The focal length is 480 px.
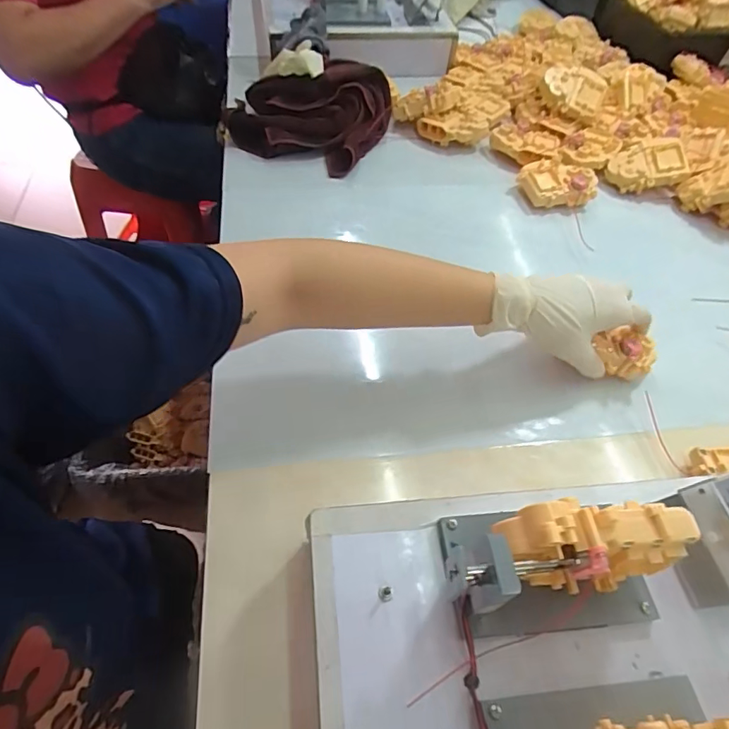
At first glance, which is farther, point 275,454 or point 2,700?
point 275,454

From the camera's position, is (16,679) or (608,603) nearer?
(16,679)

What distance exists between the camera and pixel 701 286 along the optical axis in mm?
584

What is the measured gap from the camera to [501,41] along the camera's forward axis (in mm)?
882

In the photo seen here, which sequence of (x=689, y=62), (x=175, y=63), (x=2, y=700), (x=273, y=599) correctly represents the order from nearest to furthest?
(x=2, y=700)
(x=273, y=599)
(x=689, y=62)
(x=175, y=63)

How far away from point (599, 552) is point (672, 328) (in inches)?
15.36

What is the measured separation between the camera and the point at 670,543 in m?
0.252

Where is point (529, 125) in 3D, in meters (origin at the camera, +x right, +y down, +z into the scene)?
(0.245, -0.355, 0.721)

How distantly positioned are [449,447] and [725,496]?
0.200 meters

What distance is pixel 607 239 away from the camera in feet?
2.037

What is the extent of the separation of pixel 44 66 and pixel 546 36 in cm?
89.1

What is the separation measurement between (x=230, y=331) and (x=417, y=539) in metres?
0.182

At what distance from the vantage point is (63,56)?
0.771 meters

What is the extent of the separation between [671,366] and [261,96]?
64.6 centimetres

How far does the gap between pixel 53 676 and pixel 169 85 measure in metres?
1.162

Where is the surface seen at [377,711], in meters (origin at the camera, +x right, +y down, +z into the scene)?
(0.007, 0.188, 0.262)

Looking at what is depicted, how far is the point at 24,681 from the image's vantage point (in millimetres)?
208

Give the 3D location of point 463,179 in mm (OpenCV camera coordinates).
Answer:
(136, -256, 668)

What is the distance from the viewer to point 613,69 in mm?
858

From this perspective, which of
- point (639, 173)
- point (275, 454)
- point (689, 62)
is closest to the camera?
point (275, 454)

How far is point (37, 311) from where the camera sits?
198 millimetres

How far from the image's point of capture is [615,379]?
487 mm
